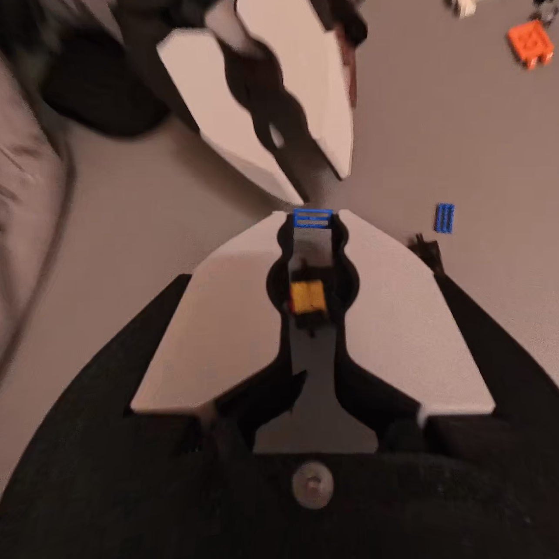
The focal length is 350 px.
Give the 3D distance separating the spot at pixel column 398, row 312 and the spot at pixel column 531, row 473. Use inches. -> approx. 1.5 inches
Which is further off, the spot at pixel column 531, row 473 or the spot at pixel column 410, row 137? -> the spot at pixel column 410, row 137
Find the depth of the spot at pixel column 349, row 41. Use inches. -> approx. 6.3 inches
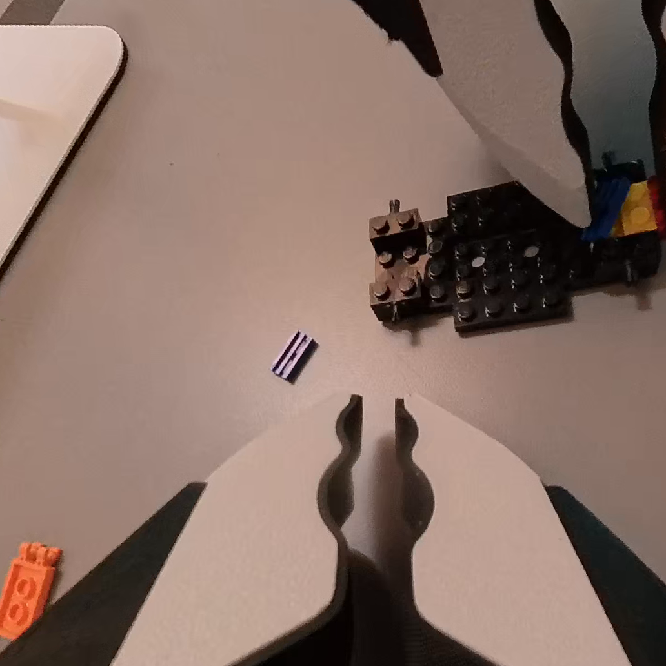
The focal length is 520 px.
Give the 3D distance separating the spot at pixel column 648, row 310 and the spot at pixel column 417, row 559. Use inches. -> approx. 4.2 inches
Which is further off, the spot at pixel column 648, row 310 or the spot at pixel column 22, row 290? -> the spot at pixel column 22, row 290
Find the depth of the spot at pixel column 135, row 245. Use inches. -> approx. 9.2 inches
